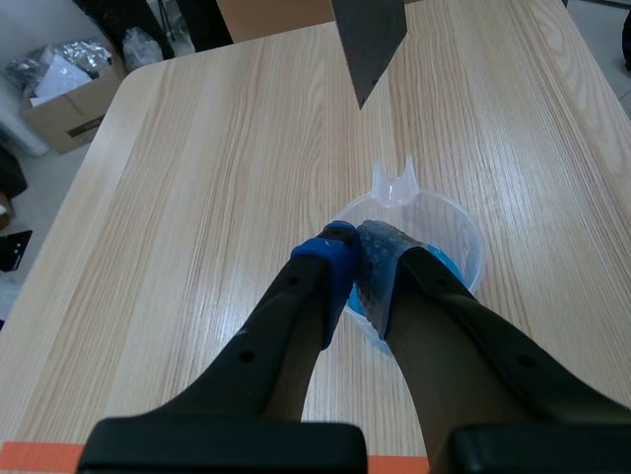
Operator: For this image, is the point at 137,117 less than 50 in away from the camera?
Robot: Yes.
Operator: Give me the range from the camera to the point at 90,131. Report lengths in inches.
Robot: 75.6 in.
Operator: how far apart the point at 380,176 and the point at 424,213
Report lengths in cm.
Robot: 3.9 cm.
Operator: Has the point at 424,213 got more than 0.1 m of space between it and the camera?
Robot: Yes.
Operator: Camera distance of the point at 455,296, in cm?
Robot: 8.5 cm.
